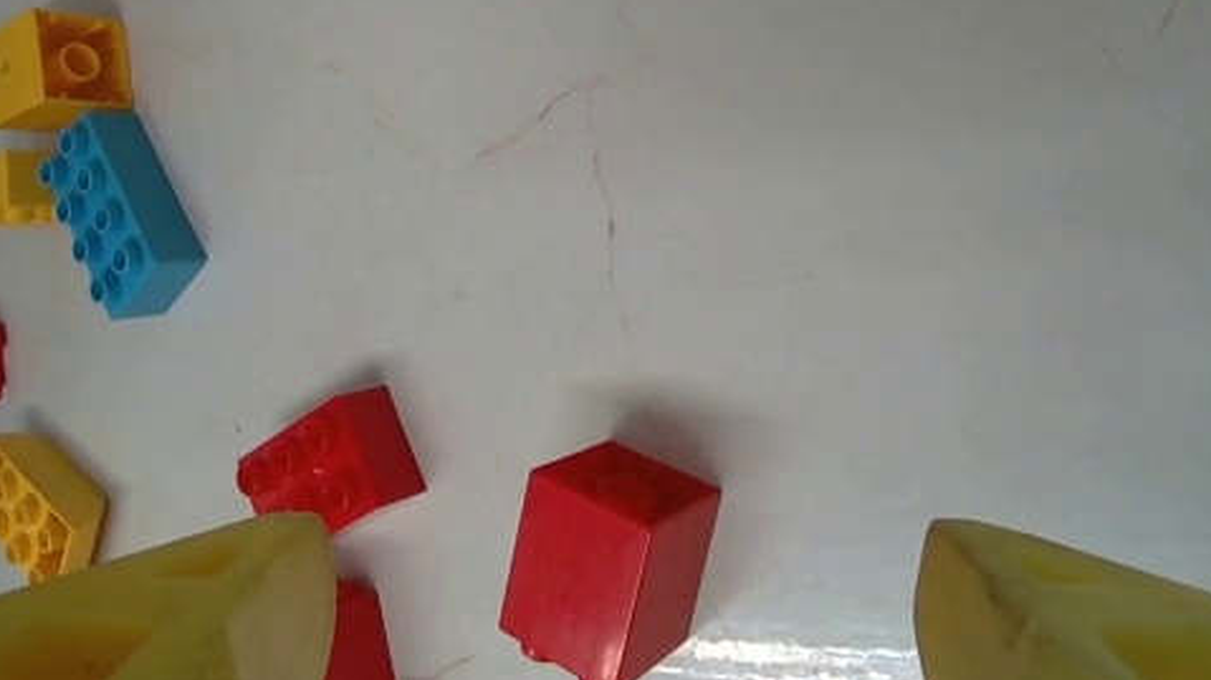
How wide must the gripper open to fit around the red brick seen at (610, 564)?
4.3 centimeters

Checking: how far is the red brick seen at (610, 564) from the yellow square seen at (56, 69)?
25.1 centimeters

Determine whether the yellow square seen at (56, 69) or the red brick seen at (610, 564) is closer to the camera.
the red brick

